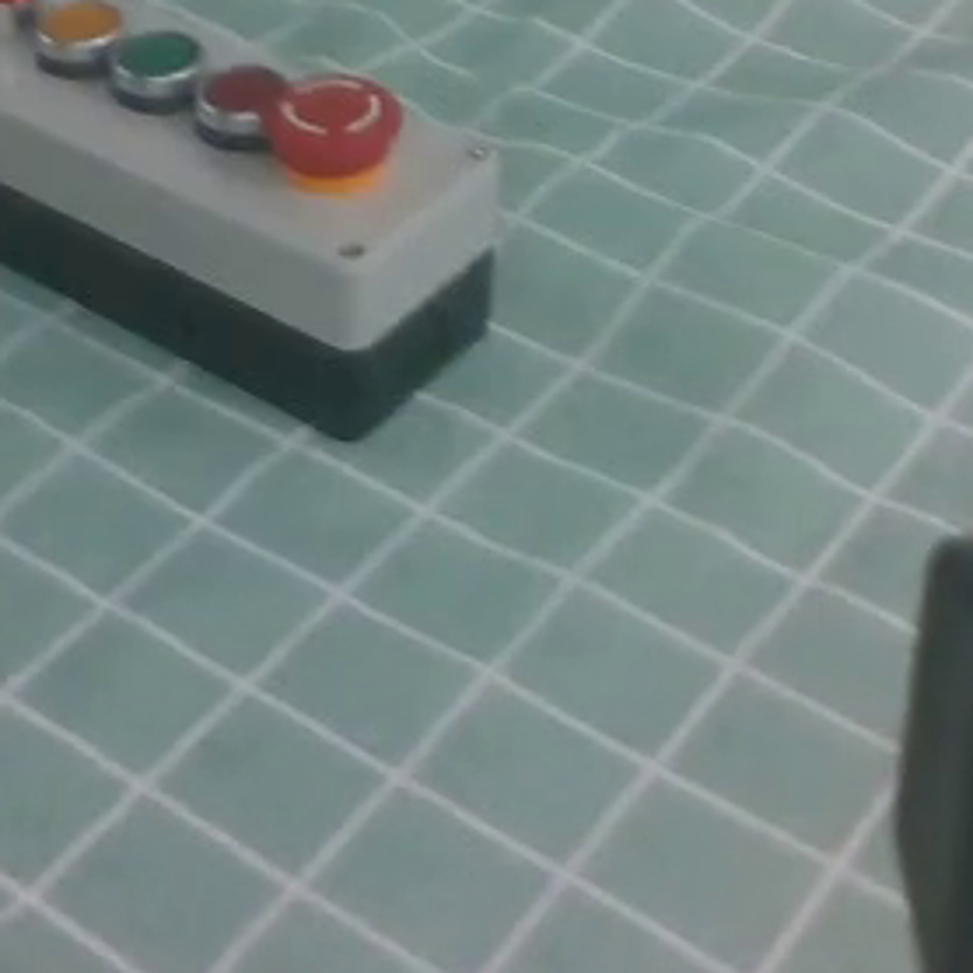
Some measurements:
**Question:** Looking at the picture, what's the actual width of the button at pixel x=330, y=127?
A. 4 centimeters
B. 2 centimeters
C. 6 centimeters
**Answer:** A.

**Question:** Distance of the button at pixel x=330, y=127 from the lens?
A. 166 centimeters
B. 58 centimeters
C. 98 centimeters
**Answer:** B.

